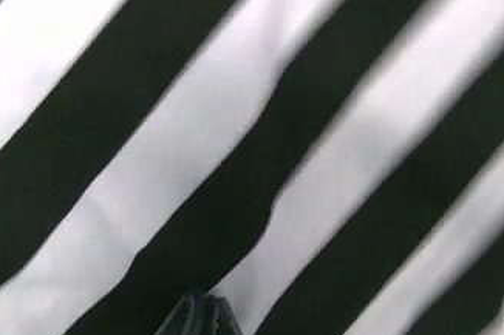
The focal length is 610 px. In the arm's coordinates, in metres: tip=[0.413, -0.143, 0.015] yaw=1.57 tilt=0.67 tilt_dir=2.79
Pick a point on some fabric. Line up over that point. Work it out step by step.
Fabric: pixel (390, 105)
Spot straight below the gripper: (205, 305)
Error right in the picture ≈ 0.046 m
Error up in the picture ≈ 0.049 m
Picture right, in the arm's axes = (cos(yaw), sin(yaw)) = (cos(1.57), sin(1.57)) = (0.001, 1.000)
Picture up, in the arm's axes = (-sin(yaw), cos(yaw)) = (-1.000, 0.001)
Move = error right * picture right + error up * picture up = 0.046 * (0.001, 1.000) + 0.049 * (-1.000, 0.001) = (-0.049, 0.046) m
New position = tip + move = (0.413, -0.143) + (-0.049, 0.046) = (0.364, -0.097) m
Distance to move = sqrt((-0.049)^2 + 0.046^2) = 0.067 m
Lined up before moving (within 0.02 m)? 0.067 >= 0.02, so no
